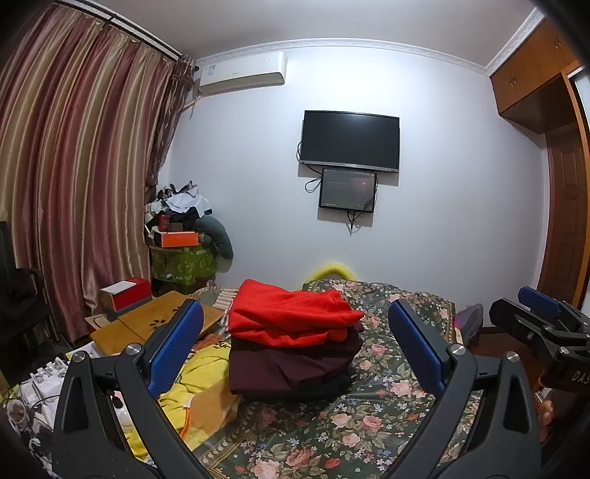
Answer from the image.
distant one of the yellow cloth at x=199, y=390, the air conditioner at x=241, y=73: air conditioner
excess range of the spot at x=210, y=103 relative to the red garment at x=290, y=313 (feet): 4.4
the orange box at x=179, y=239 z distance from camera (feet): 4.4
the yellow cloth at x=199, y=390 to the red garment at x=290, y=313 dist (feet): 1.0
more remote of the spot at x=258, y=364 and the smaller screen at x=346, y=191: smaller screen at x=346, y=191
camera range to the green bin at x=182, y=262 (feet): 4.6
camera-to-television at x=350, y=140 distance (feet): 4.8
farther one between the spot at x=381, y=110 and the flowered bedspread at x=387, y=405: spot at x=381, y=110
